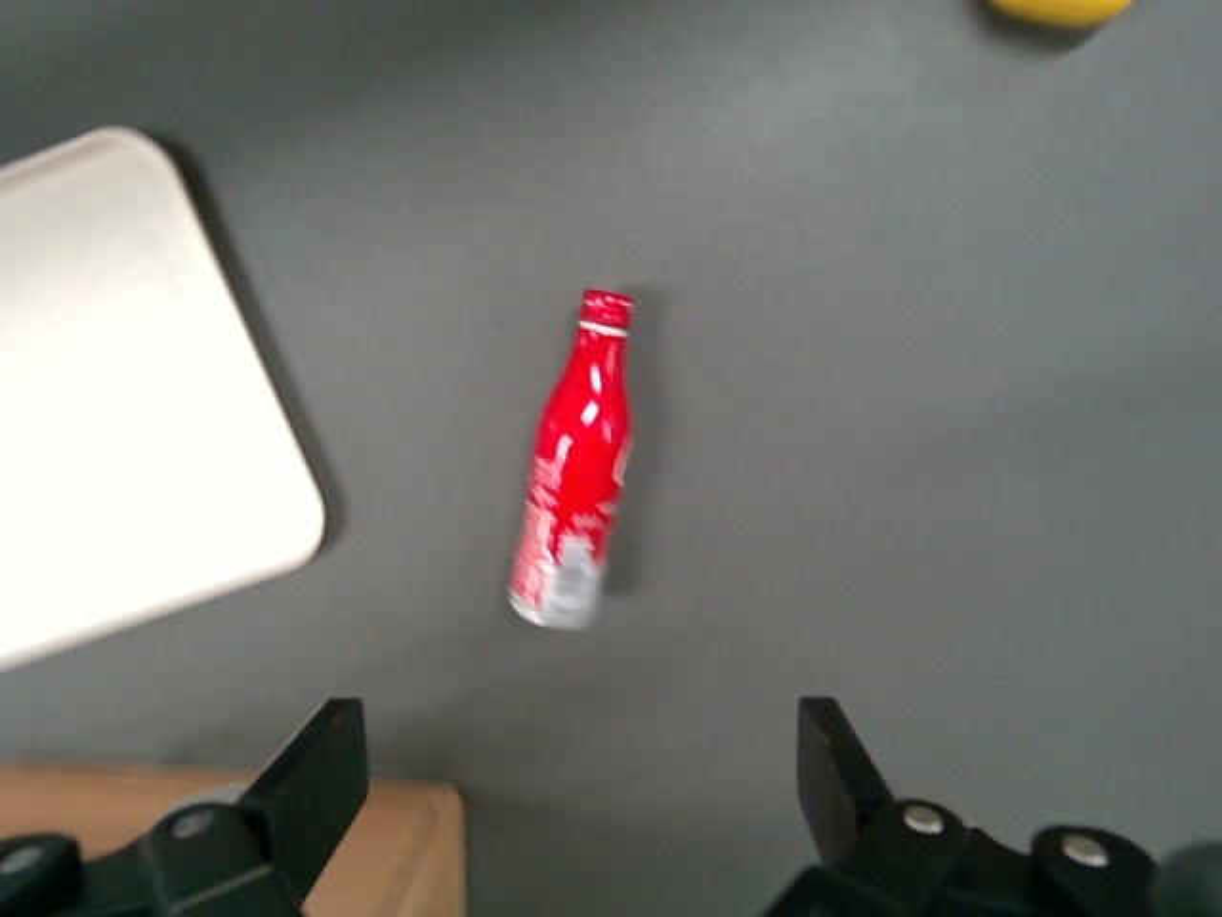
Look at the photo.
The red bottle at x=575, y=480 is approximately 49 mm in width.
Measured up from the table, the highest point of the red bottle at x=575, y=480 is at 53 mm.
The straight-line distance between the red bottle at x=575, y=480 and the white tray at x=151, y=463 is 272 mm.
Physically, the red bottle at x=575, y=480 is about 186 mm in length.
